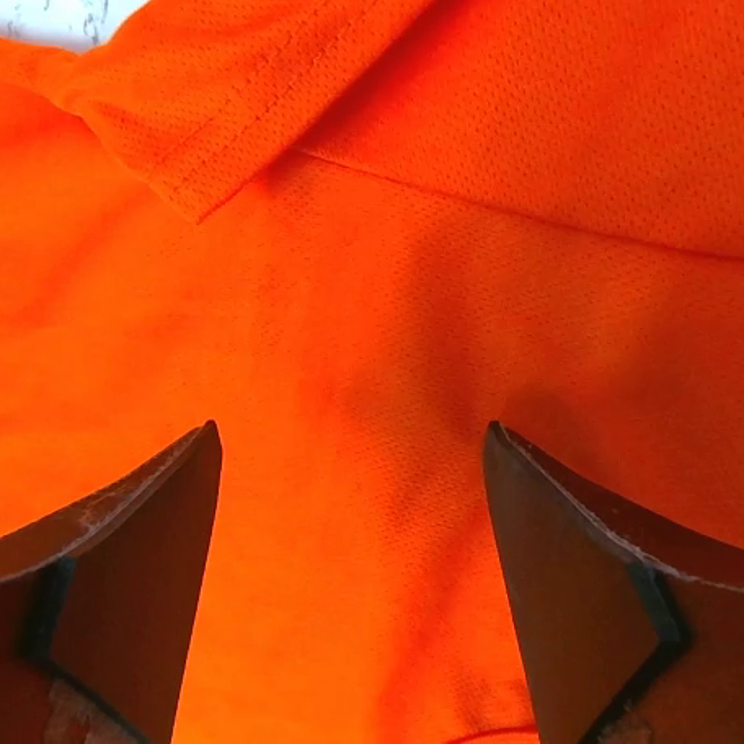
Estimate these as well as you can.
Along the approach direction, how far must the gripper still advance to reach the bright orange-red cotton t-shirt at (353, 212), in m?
About 0.039 meters, forward only.
